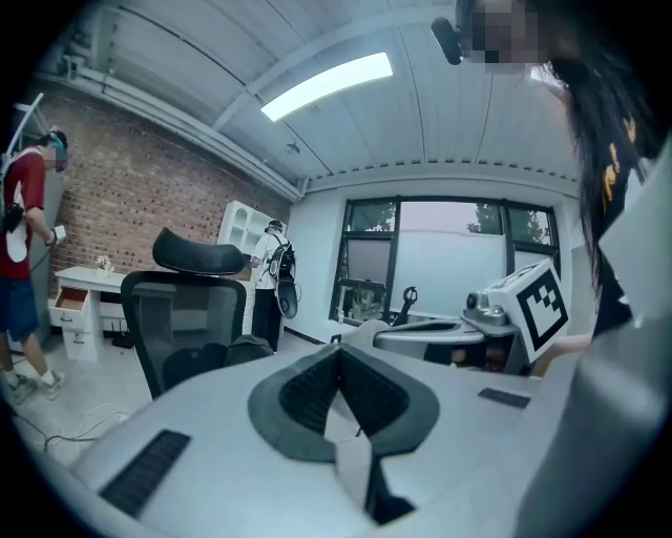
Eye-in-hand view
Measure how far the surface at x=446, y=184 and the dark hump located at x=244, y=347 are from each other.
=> 268.3 centimetres
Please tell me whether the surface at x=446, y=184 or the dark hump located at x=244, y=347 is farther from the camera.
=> the surface at x=446, y=184
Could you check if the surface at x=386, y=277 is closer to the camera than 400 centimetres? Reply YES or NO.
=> YES
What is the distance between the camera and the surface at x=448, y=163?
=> 164.9 centimetres
